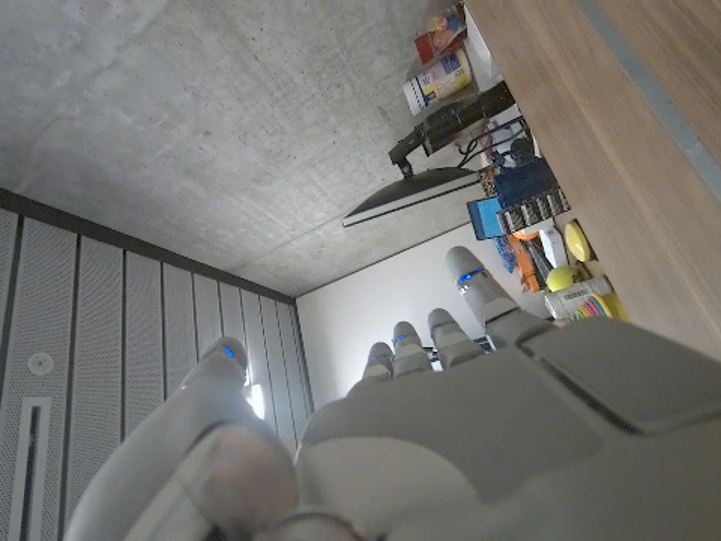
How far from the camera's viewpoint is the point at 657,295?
37.4 cm

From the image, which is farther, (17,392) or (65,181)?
(65,181)

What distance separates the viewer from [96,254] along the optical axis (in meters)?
1.337

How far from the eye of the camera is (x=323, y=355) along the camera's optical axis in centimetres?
253.8

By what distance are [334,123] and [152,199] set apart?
0.827 m

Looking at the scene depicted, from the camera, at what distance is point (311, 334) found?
2.623m

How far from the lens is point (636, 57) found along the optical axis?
27.7 centimetres

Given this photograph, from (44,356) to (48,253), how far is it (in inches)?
14.71

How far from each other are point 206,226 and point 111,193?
1.416 feet

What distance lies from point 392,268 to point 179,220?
148.9cm

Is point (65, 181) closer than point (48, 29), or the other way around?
point (48, 29)

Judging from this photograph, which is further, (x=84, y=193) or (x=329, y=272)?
(x=329, y=272)

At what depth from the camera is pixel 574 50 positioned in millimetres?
357

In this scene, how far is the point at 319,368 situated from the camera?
2.523 metres

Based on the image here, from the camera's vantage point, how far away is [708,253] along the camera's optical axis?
27.8 centimetres

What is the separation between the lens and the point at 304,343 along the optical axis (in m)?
2.624

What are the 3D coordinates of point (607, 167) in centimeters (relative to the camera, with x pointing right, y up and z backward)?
(24.9, 9.5, -37.8)

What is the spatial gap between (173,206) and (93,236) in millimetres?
360

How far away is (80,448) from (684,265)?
1.591 metres

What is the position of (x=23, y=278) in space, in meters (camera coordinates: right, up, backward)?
(-1.214, -0.026, -1.065)

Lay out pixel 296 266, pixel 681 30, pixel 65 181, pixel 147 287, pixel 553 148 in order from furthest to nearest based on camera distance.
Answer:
pixel 296 266, pixel 147 287, pixel 65 181, pixel 553 148, pixel 681 30

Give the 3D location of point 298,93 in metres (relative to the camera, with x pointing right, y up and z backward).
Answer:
(-0.222, 0.558, -1.159)

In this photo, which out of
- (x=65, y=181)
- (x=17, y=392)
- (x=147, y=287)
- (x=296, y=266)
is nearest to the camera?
(x=17, y=392)
